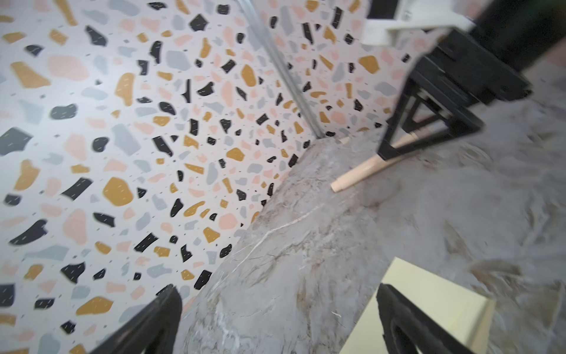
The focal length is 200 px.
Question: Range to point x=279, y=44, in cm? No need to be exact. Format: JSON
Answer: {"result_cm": 68}

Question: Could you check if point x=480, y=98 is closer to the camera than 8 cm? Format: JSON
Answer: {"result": false}

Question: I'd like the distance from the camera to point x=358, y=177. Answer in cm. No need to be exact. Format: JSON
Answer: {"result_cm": 48}

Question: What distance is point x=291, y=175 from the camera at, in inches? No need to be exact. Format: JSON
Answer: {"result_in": 28}

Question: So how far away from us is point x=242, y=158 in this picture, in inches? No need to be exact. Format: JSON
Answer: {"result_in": 26}

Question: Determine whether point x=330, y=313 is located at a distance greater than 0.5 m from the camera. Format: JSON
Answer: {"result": false}

